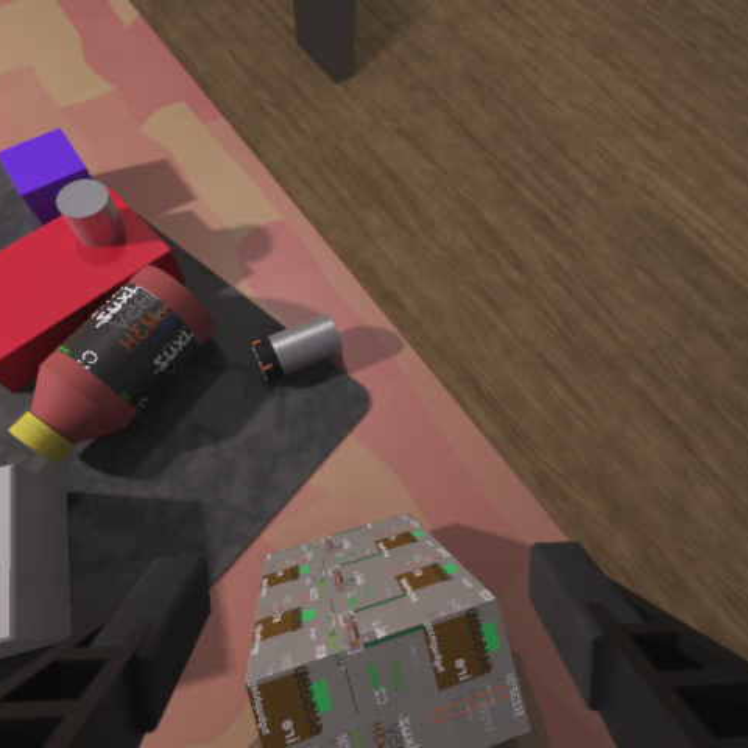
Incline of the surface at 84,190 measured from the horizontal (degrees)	0 deg
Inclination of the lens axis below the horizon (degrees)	65 deg
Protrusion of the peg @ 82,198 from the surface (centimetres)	2.8 cm
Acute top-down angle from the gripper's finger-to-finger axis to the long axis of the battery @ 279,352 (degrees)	24 deg
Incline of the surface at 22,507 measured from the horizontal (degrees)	89 deg
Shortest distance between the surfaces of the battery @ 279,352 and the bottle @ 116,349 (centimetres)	2.4 cm
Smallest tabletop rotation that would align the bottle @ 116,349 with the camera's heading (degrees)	30 deg
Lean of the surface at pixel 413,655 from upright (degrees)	67 deg
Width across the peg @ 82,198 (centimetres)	2.9 cm
